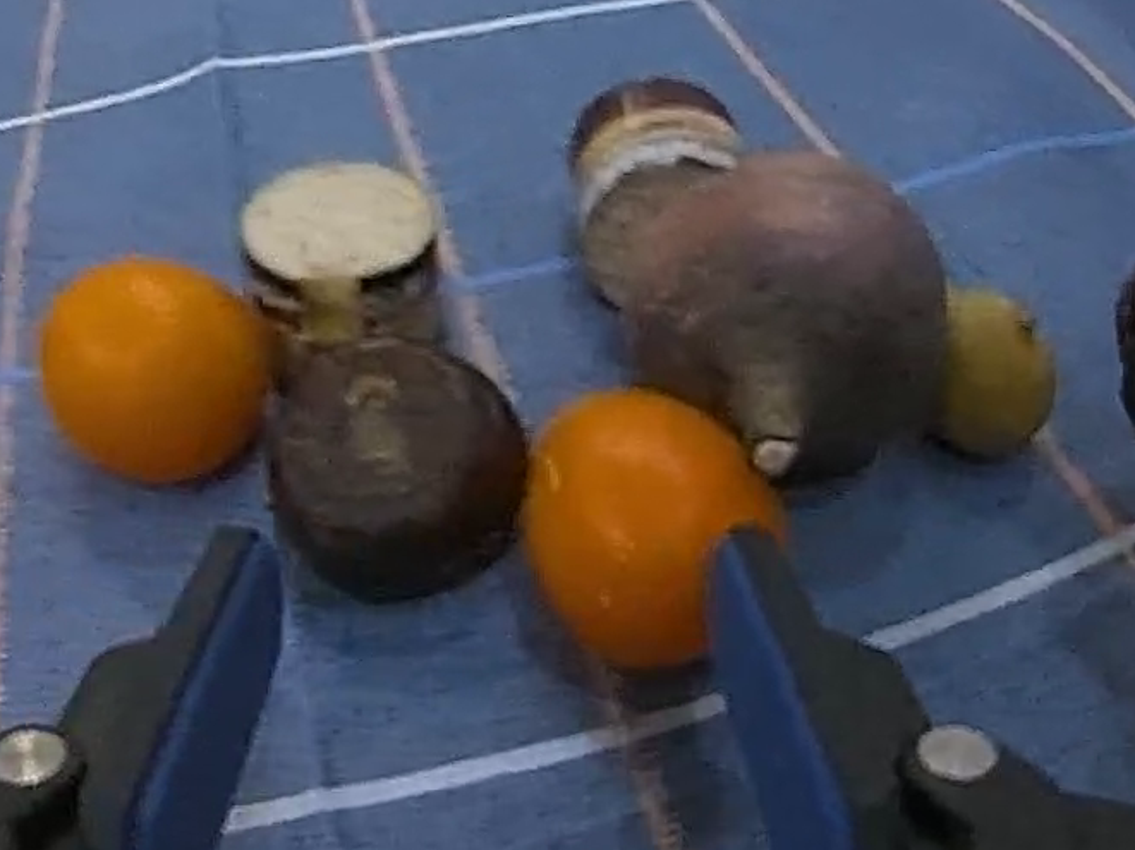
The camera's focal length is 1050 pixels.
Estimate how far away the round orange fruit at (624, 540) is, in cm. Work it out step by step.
Physical size ≈ 3.3 cm
Endpoints: (567, 626), (708, 415)
Size in the image = √((708 − 567)² + (626 − 415)²) = 254 px
Distance = focal length × physical size ÷ size in the image = 1050 × 3.3 ÷ 254 = 13.6 cm
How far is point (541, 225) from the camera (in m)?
0.210
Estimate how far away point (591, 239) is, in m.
0.182
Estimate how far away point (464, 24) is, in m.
0.269
